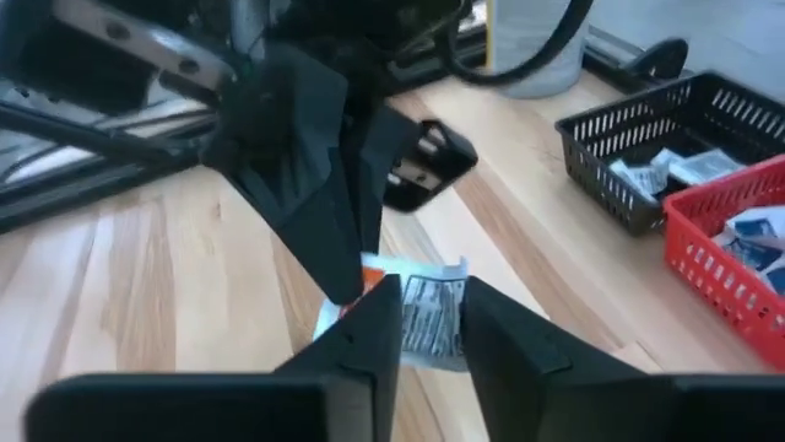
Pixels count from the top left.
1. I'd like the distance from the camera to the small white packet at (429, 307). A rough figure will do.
10 cm
